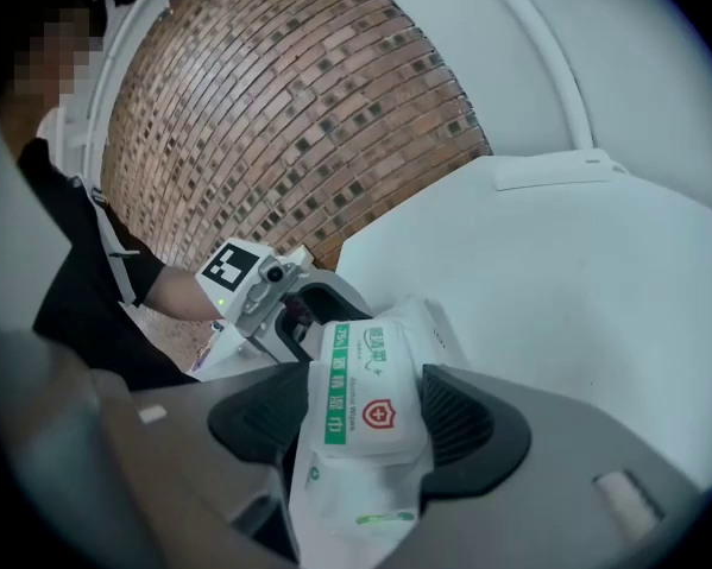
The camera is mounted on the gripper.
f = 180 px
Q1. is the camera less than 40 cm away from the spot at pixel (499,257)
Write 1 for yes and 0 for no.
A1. 1

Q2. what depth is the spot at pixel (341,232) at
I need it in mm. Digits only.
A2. 719

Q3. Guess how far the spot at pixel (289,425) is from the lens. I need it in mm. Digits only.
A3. 72

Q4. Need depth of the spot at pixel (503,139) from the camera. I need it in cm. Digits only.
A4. 34.7

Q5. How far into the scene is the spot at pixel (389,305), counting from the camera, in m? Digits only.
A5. 0.263

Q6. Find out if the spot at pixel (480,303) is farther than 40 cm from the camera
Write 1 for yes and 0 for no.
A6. 0

